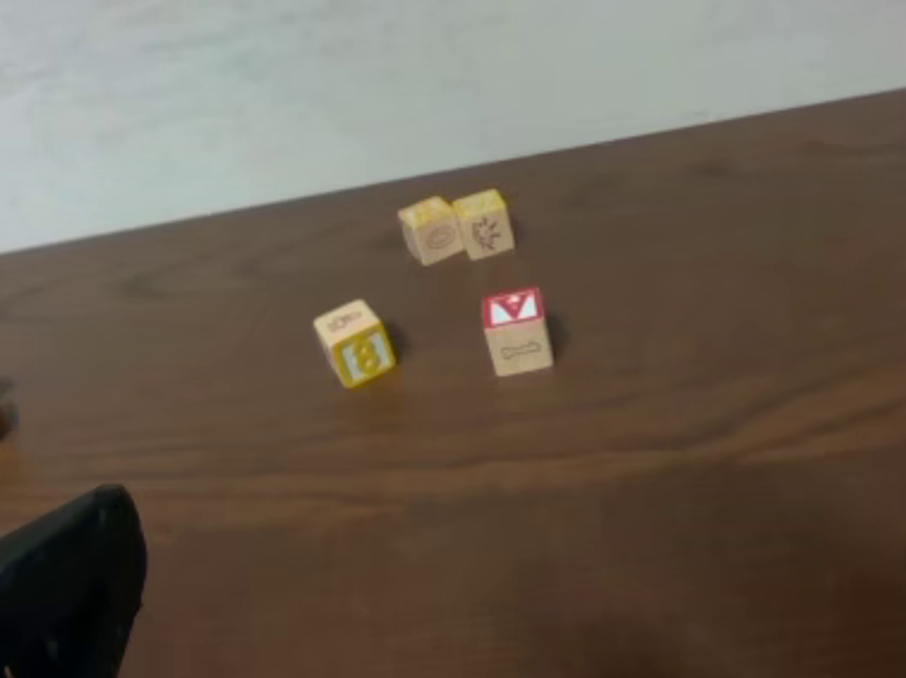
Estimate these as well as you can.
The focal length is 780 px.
<question>Hey, how wide's the blue-and-yellow printed cube at pixel (351, 329)? A rough figure will do. Reply in plain English.</question>
<answer>In reality, the blue-and-yellow printed cube at pixel (351, 329) is 3 cm wide.</answer>
